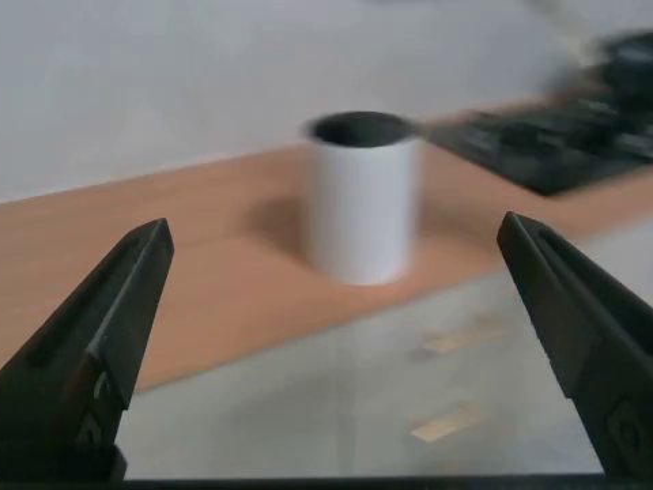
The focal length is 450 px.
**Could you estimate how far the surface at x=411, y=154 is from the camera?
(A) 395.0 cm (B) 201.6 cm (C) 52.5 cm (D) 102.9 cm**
C

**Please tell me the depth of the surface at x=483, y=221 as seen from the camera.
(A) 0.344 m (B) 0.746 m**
B

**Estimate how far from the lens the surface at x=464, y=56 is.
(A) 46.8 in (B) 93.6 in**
A

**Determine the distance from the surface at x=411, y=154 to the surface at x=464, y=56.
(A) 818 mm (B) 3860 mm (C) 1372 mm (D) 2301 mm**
A

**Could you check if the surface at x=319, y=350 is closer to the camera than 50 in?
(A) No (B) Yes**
B

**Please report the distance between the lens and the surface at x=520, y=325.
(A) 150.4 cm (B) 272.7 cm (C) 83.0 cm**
C

